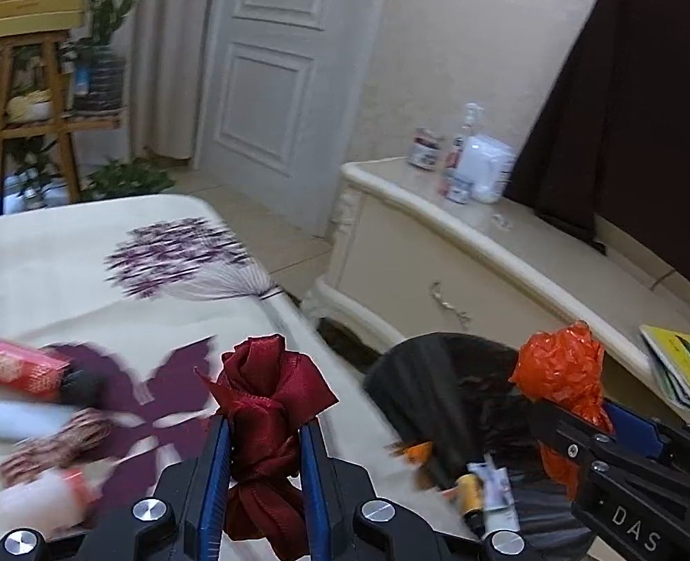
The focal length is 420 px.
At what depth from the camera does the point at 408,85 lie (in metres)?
1.39

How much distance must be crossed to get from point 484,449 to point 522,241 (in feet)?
1.90

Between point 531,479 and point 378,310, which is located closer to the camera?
point 531,479

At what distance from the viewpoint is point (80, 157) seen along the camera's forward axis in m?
1.31

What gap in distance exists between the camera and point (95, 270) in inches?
10.34

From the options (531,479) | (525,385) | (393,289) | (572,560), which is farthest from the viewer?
(393,289)

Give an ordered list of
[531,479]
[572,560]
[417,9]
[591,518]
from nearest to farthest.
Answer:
[591,518] < [572,560] < [531,479] < [417,9]

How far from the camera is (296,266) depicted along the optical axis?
5.149 ft

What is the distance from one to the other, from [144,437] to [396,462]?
0.416 feet

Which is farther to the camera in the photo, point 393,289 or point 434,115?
point 434,115

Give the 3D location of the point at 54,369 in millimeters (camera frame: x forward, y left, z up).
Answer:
(163, 136, -40)

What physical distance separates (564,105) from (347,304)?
85.3 cm

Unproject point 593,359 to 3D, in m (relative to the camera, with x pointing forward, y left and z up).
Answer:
(0.177, -0.121, -0.033)

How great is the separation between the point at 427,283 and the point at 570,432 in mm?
827

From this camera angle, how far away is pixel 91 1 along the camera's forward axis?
88.1cm

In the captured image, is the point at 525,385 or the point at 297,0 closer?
the point at 525,385

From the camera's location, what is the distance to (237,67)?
1.77 metres

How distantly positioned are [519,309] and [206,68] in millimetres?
1837

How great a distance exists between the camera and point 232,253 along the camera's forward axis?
0.32 m

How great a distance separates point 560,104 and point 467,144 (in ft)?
1.16

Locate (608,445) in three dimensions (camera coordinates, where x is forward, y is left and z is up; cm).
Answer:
(12.8, -10.2, -5.6)

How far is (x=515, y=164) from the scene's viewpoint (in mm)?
1161

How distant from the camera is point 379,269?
1046 millimetres
